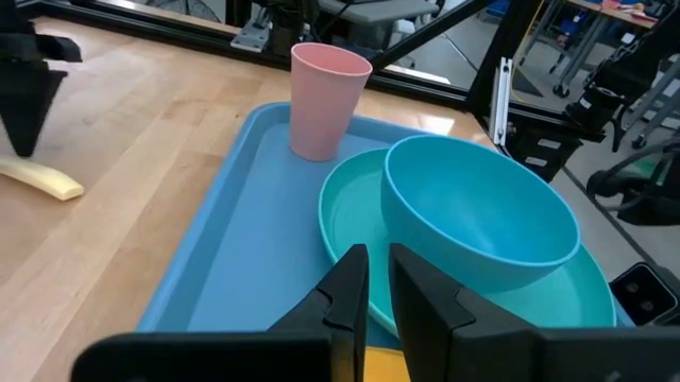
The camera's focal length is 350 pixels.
The spot at pixel (369,180) is at a depth of 0.355 metres.
The range from the camera to the spot at pixel (272,254) is 0.278 metres.
Of the lighter blue bowl at pixel (479,216) and the spot at pixel (111,40), the shallower in depth is the lighter blue bowl at pixel (479,216).
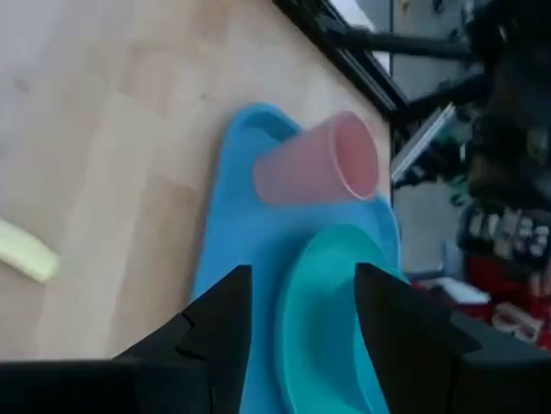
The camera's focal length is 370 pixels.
The spot at pixel (414,145) is at a depth of 0.661 metres.
The range from the camera to the spot at pixel (1,234) is 0.200 metres.
Of the spot at pixel (245,151) and the spot at pixel (18,175), the shallower in depth is the spot at pixel (18,175).
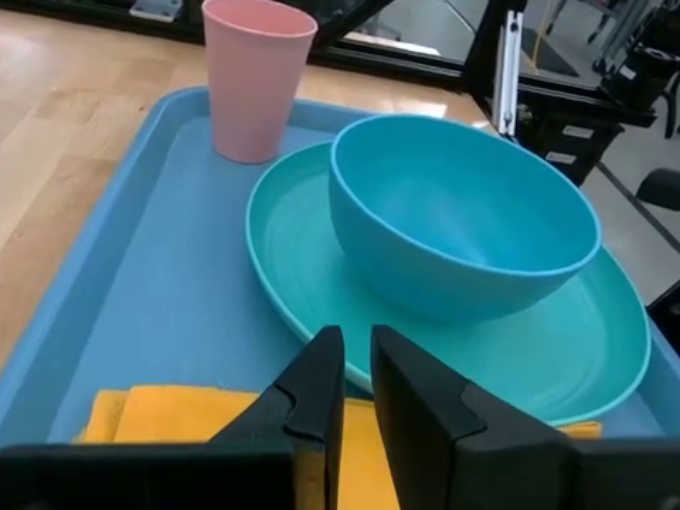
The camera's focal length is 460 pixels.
The spot at pixel (369,176) is at a depth of 0.311 metres.
The range from the camera to the smooth blue plastic tray at pixel (156,269) is 0.272 metres.
Of the spot at pixel (652,242) and the spot at pixel (261,182), the shallower in depth is the spot at pixel (261,182).
